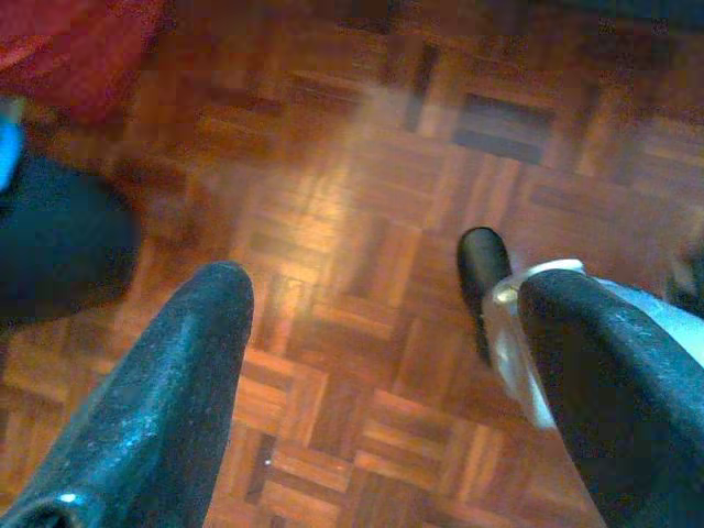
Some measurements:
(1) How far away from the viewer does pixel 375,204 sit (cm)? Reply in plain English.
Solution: In camera coordinates, pixel 375,204 has a depth of 66.7 centimetres.
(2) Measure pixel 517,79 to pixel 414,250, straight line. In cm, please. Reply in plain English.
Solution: Measured point to point, pixel 517,79 and pixel 414,250 are 28.1 centimetres apart.
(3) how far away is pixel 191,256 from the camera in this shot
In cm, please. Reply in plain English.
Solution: Looking through the camera, pixel 191,256 is about 71.0 centimetres away.
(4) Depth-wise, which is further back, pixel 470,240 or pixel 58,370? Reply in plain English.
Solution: Of the pair pixel 470,240 and pixel 58,370, the one farther out is pixel 58,370.
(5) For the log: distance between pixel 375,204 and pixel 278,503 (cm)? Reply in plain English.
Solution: A string stretched from pixel 375,204 to pixel 278,503 would measure 49.2 centimetres.
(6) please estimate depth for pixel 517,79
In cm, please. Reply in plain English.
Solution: From the viewpoint of this photo, pixel 517,79 is 62.7 centimetres away.
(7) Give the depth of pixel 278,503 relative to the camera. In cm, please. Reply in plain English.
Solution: Pixel 278,503 appears at a camera distance of 70.4 centimetres.
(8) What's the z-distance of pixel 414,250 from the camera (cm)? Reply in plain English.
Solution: The camera sees pixel 414,250 at a depth of 66.1 centimetres.
